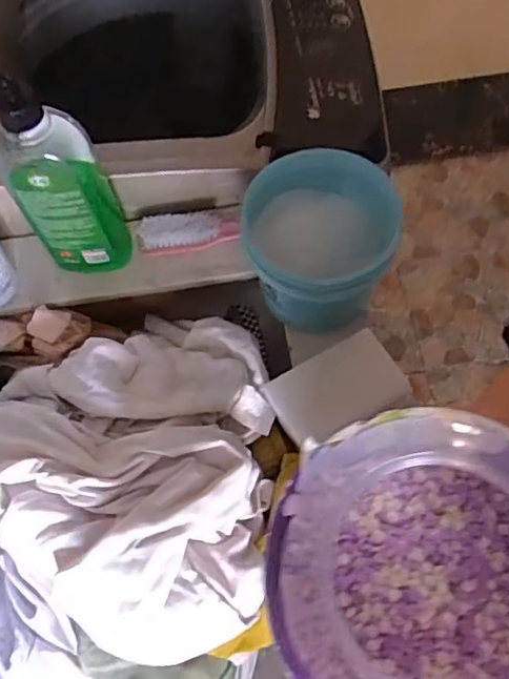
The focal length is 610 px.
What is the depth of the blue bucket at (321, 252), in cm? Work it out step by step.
Endpoints: (321, 147), (321, 334)
Physical size ≈ 15.7 cm
Size in pixels = 334 − 147 = 187 px
Distance = focal length × physical size ÷ size in pixels = 610 × 15.7 ÷ 187 = 51.2 cm
